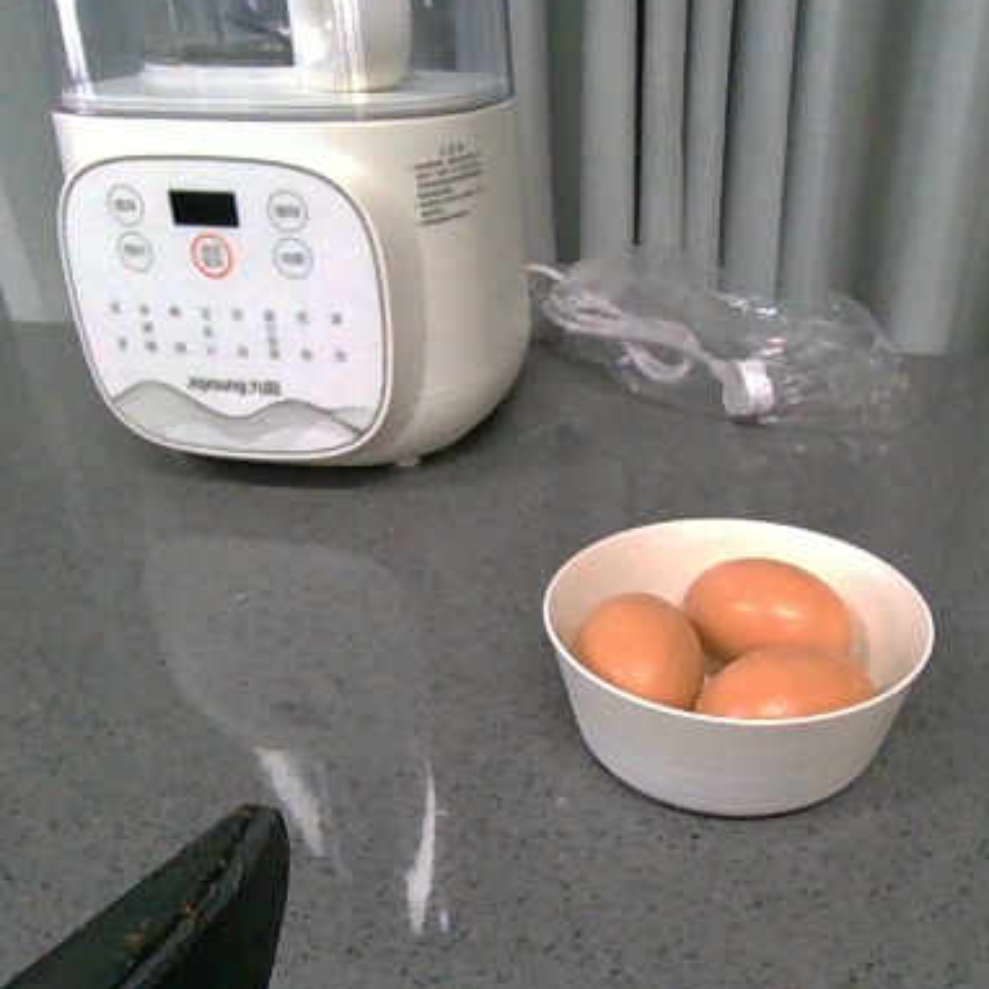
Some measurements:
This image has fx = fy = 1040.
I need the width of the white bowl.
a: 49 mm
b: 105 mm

b

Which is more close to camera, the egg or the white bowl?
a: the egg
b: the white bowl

b

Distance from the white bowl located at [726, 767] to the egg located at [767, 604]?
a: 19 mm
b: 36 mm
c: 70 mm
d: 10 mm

c

